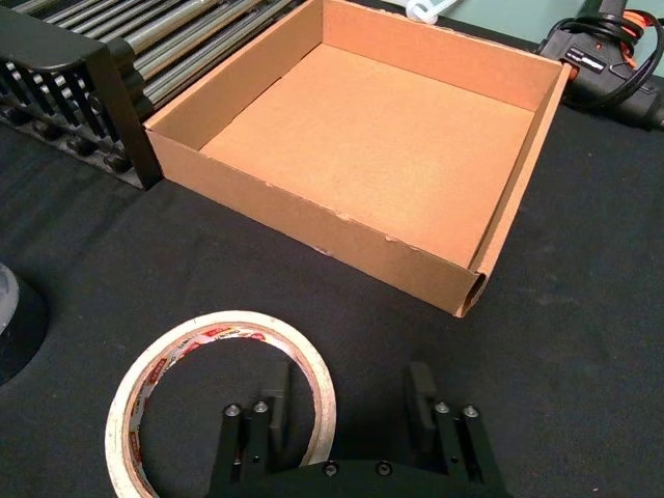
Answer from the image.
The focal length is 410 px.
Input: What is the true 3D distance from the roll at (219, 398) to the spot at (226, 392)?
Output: 0.4 cm
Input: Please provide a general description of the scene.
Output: An open, empty cardboard box rests on a black cloth surface, with a set of metal rollers in a black frame at the upper left and a black device with orange parts and a coiled cable at the upper right. A roll of tape lies at the bottom, next to the black fingers of a gripper. A dark, rounded object is partly visible at the left edge.
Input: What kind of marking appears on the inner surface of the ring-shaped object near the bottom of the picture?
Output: Red and white printing
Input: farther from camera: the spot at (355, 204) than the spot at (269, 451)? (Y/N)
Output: Y
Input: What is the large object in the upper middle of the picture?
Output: It is an open, empty cardboard box.
